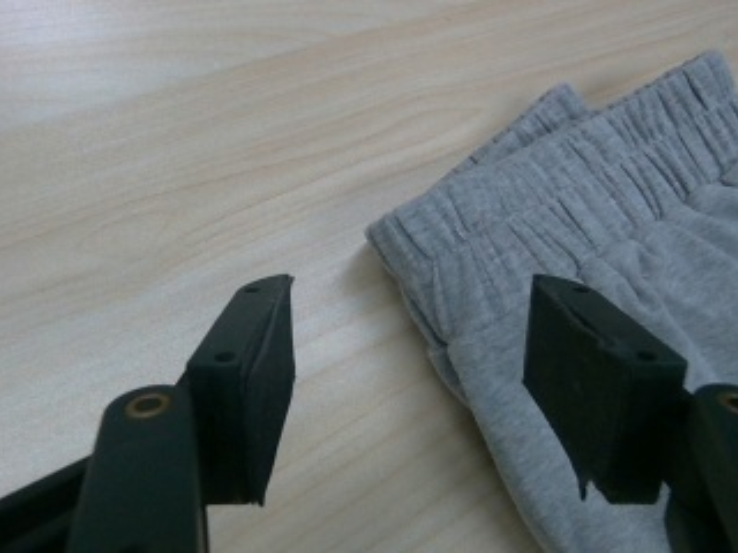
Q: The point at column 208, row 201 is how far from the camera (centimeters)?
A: In this image, the depth of the point at column 208, row 201 is roughly 17.5 cm.
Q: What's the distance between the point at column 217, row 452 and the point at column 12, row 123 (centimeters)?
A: The point at column 217, row 452 and the point at column 12, row 123 are 16.2 cm apart.
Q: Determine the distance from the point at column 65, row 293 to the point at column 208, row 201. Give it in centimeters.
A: The distance separating the point at column 65, row 293 and the point at column 208, row 201 is roughly 5.4 cm.
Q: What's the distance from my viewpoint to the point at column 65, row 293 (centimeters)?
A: The point at column 65, row 293 is at a depth of 15.5 cm.
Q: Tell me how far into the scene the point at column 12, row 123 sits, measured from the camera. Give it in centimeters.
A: The z-distance from the camera to the point at column 12, row 123 is 16.8 cm.
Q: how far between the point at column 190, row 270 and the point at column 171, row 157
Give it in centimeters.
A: As the crow flies, the point at column 190, row 270 to the point at column 171, row 157 is 4.3 cm.
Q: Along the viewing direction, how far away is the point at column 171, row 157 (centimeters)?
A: The z-distance from the camera to the point at column 171, row 157 is 17.7 cm.
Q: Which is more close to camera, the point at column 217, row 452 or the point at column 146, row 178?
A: In this photo, of the point at column 217, row 452 and the point at column 146, row 178, the one closer to the camera is the point at column 217, row 452.
